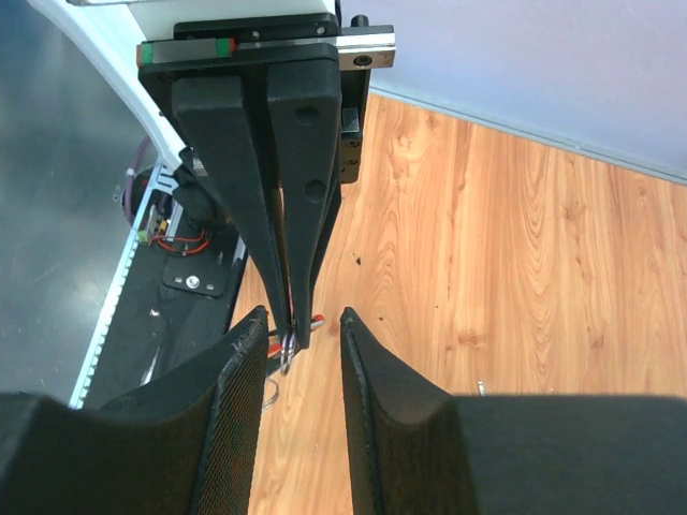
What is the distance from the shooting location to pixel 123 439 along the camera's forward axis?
0.144 feet

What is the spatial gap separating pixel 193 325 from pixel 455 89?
1.693 feet

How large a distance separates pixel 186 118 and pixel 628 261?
2.298 ft

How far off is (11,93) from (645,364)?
86.4 centimetres

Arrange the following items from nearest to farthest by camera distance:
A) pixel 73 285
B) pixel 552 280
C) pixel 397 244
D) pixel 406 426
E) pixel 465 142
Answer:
pixel 406 426, pixel 73 285, pixel 397 244, pixel 552 280, pixel 465 142

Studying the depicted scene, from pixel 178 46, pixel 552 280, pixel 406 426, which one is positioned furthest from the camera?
pixel 552 280

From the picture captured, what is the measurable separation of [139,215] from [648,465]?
0.553 meters

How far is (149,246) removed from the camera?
1.659ft

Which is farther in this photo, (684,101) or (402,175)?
(684,101)

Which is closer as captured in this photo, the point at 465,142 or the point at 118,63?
the point at 118,63

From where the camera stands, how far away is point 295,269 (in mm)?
182

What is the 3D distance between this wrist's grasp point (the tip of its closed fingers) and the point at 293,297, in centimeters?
4.2

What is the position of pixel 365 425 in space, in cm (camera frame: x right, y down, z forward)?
(0.3, 2.1, 5.7)

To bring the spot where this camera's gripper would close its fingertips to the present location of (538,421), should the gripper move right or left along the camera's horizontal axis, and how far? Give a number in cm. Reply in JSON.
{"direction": "right", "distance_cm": 2.7}

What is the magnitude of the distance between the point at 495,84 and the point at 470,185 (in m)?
0.169

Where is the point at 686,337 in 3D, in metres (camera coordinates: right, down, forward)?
(0.468, 0.109, 0.649)

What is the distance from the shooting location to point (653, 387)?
60.9 centimetres

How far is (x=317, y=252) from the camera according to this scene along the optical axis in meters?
0.194

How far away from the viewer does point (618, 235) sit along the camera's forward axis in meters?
0.679

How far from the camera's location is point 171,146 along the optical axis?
15.93 inches

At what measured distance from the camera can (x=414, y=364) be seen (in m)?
0.541

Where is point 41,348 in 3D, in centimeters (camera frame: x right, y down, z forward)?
(-30.4, 9.1, 44.8)

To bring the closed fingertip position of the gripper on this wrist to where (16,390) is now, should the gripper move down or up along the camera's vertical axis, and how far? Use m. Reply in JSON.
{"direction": "down", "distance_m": 0.110}

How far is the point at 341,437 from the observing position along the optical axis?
49.4 centimetres

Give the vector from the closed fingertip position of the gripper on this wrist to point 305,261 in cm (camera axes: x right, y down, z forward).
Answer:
(-0.2, -1.7, 3.1)

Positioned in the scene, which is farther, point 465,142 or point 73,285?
point 465,142

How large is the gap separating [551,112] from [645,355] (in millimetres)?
376
